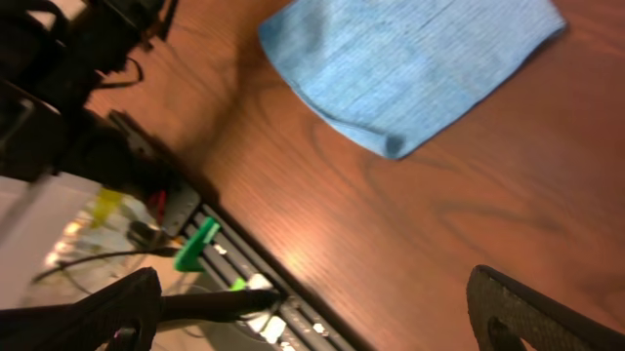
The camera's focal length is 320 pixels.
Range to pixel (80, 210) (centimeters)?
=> Estimated at 36.2 centimeters.
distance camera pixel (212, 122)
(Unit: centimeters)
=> The depth is 48.9 centimeters.
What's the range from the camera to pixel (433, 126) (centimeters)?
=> About 35.5 centimeters from the camera.
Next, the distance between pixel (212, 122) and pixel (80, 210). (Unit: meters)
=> Estimated: 0.209 meters.
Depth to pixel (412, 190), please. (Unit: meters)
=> 0.347 meters, roughly.
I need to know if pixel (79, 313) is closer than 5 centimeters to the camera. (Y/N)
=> N
